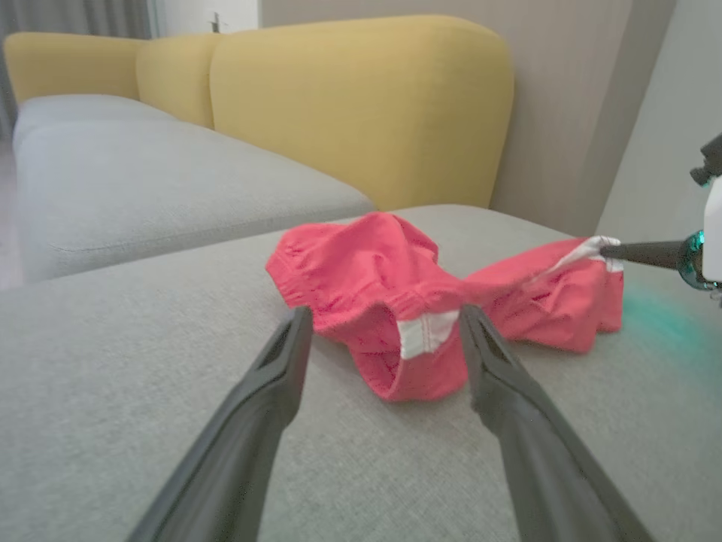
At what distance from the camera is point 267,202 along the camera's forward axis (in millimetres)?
629

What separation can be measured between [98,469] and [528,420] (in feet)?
0.60

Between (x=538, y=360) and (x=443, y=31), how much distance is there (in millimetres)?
660

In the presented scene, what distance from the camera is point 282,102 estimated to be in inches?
41.58

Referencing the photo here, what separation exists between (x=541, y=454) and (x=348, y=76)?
885 mm

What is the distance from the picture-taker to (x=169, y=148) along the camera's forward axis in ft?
2.82

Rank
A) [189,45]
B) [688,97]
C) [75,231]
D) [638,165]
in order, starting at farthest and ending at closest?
[189,45]
[638,165]
[688,97]
[75,231]

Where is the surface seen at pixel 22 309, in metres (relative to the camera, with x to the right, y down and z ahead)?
(-0.242, 0.027, 0.267)

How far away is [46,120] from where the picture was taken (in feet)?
4.08

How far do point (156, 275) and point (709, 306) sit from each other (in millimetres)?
562

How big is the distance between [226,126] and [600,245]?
139.4 cm

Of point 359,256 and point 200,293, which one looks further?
point 200,293

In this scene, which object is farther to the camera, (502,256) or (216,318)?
(502,256)

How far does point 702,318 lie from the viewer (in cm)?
34.4

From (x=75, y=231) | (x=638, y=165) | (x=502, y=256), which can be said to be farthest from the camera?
(x=638, y=165)

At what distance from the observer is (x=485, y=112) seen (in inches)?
30.24

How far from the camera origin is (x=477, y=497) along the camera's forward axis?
16.4 cm

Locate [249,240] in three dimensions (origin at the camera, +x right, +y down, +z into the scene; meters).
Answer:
(-0.120, -0.033, 0.408)

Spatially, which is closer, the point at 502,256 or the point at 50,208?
the point at 502,256

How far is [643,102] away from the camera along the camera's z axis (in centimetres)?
77.7

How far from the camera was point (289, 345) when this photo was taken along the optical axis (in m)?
0.09

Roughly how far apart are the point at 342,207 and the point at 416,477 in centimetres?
57.7

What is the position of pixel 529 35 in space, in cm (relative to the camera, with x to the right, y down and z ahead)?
(37.0, -52.1, 79.7)
